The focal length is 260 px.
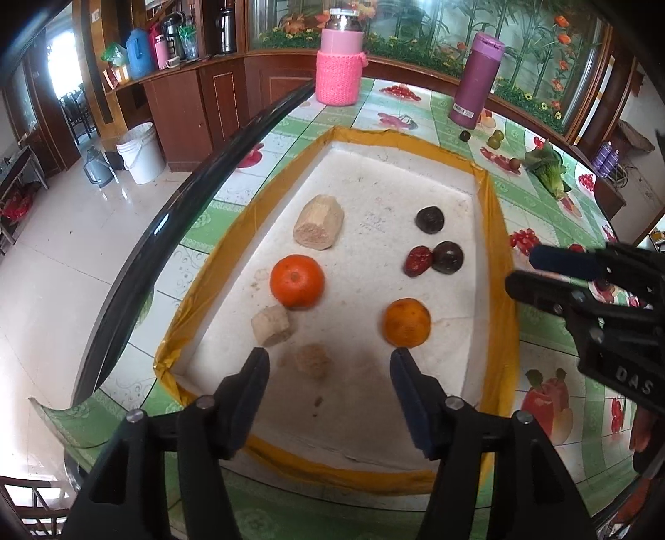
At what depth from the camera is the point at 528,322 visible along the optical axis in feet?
0.59

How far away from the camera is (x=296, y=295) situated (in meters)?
0.15

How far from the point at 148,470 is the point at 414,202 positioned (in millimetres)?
274

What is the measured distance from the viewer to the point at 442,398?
2.95 inches

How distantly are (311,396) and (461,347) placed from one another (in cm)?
11.1

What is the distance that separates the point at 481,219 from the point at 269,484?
27.7cm

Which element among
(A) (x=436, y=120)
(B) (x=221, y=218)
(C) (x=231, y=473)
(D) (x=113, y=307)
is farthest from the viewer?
(A) (x=436, y=120)

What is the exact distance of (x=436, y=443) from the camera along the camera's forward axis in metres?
0.06

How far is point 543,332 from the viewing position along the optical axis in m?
0.18

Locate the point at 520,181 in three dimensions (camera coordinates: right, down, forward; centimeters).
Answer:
(31.8, -17.3, 30.8)

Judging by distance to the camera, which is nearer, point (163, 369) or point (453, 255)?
point (163, 369)

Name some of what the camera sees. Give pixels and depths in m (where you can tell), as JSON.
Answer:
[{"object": "pink knitted jar", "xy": [339, 70], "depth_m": 0.296}, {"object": "red date", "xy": [418, 261], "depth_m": 0.184}, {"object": "smallest chunk", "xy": [272, 326], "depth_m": 0.143}, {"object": "purple flask", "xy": [476, 78]}]

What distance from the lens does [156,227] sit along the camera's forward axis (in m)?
0.20

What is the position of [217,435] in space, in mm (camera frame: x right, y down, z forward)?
(-33, 45, 62)

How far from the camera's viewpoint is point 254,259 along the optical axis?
0.616ft

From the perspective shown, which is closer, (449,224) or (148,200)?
(449,224)

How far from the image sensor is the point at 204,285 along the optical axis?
14.2 centimetres

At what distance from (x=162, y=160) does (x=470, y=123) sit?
181.1 cm
